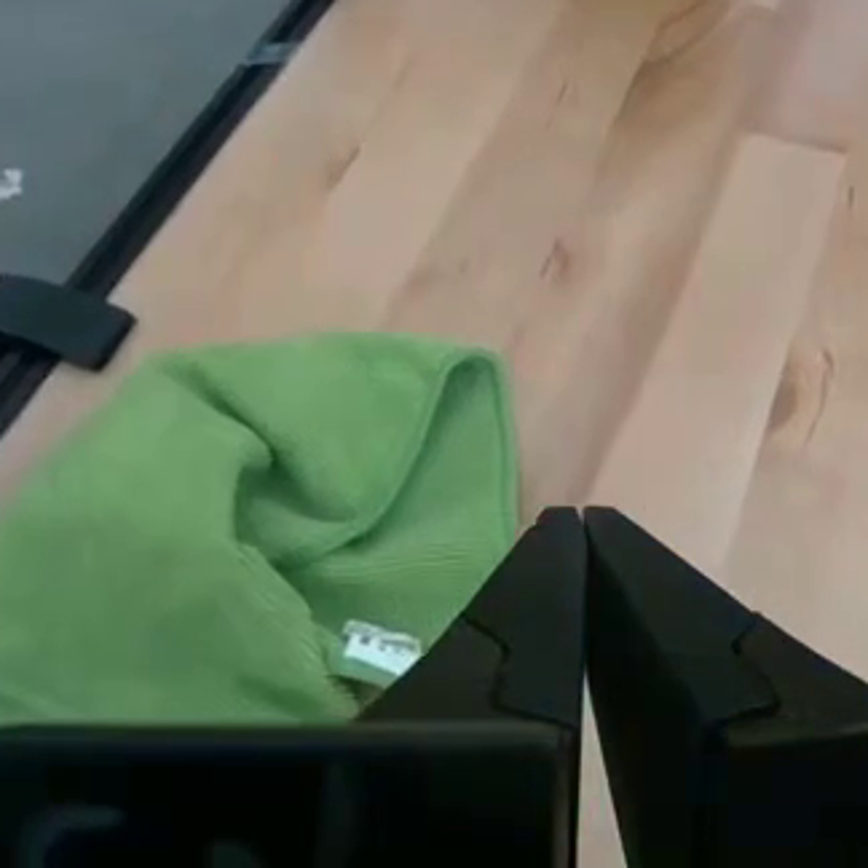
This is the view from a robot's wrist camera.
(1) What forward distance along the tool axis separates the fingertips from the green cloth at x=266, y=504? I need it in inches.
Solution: 5.2 in
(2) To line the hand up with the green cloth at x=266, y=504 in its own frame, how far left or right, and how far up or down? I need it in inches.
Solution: left by 3.2 in / down by 2.5 in
